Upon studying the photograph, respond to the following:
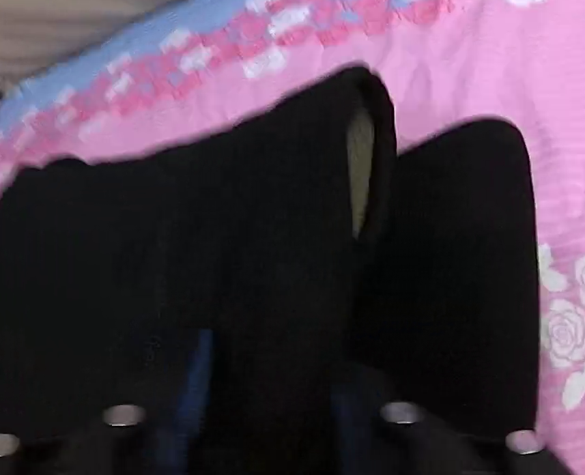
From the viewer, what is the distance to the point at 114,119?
36.3cm

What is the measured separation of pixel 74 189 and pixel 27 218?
1.46 inches

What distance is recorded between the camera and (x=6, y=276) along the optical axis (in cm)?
19.6

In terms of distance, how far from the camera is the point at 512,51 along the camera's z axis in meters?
0.21

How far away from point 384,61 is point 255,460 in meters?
0.23

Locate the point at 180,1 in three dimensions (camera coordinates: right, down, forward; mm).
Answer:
(-136, -294, 452)

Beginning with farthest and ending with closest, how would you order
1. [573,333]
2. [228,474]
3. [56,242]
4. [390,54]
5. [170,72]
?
[170,72], [390,54], [56,242], [573,333], [228,474]

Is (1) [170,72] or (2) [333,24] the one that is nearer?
(2) [333,24]

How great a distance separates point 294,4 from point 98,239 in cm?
27.4

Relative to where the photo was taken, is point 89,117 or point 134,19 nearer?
point 89,117

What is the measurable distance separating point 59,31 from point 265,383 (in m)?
0.59

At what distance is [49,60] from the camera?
1.768ft

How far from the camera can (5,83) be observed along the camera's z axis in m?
0.60

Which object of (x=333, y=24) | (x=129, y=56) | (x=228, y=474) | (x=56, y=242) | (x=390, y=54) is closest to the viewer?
(x=228, y=474)

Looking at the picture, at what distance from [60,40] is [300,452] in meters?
0.62

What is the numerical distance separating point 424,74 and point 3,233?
27.0 centimetres

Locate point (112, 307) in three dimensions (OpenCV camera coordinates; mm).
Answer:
(-79, 31, 171)

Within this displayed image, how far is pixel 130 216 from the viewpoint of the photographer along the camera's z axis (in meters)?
0.19

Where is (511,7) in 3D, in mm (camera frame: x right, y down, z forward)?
(152, -153, 226)

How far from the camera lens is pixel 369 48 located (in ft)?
0.85

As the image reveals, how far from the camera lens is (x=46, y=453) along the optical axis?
0.06m

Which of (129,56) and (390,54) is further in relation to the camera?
(129,56)

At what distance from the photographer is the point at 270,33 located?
0.32 m
